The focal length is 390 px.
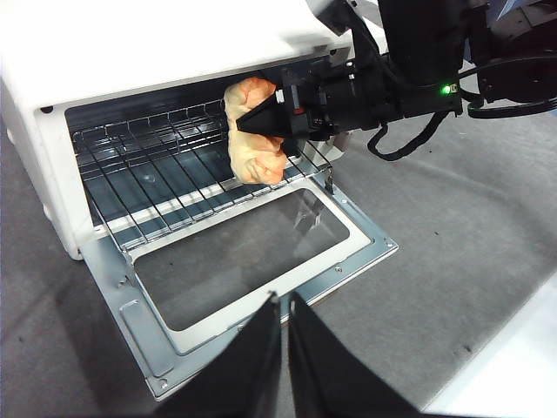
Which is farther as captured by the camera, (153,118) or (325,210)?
(325,210)

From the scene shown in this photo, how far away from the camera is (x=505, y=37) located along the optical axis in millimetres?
275

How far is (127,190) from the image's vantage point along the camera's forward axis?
422 mm

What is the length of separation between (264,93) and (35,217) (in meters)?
0.278

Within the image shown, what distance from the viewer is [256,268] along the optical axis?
1.437 feet

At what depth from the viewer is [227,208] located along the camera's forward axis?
0.452 metres

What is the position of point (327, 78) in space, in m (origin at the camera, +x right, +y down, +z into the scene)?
(0.036, -0.110, 0.333)

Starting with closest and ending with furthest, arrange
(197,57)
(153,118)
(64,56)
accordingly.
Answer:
(64,56), (197,57), (153,118)

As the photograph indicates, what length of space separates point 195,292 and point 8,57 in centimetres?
25.2

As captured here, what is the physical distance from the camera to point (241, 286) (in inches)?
16.51

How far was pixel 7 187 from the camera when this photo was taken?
1.451 feet

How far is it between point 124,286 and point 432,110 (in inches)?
11.74

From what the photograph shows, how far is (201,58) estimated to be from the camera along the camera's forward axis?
0.314 m

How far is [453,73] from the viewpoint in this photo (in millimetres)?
288

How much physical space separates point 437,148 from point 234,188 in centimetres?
38.0

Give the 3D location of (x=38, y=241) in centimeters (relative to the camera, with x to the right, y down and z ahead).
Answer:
(-25.2, 3.3, 40.7)

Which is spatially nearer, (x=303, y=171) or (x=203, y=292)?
(x=203, y=292)
